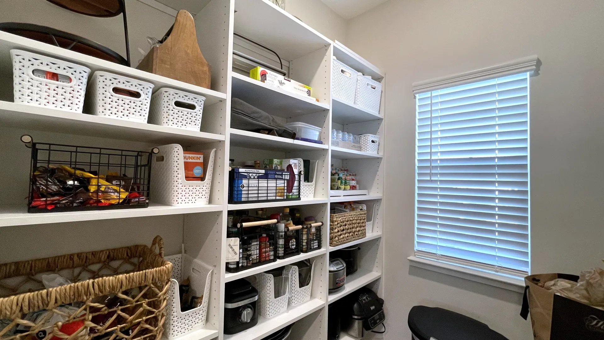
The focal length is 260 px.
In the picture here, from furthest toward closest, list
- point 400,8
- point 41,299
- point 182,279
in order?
point 400,8
point 182,279
point 41,299

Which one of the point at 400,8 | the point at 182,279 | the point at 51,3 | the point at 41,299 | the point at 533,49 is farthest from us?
the point at 400,8

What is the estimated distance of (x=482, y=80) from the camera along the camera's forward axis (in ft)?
5.17

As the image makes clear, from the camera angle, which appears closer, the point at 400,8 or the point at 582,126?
the point at 582,126

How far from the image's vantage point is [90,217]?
73 cm

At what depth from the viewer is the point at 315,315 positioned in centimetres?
152

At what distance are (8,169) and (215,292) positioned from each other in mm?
819

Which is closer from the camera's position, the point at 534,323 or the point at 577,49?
the point at 534,323

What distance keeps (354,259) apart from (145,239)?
54.9 inches

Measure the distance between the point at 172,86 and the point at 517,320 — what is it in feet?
6.83

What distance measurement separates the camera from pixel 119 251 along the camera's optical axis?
1064 millimetres

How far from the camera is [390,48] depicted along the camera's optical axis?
2.01m

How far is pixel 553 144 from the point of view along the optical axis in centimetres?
138

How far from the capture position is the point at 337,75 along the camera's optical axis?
62.9 inches

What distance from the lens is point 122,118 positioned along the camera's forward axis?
0.81 metres

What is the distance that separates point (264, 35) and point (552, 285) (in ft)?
6.05

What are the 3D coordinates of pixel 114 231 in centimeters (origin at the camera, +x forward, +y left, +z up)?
(107, 77, -25)

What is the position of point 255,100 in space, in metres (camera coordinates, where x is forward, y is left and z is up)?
(1.44, 0.26, 0.38)

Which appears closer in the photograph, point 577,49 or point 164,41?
point 164,41

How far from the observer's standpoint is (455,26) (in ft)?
5.66

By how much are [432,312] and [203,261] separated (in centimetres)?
133

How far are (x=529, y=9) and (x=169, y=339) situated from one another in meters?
2.40

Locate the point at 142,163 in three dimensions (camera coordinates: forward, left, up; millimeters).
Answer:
(1162, 711, 30)
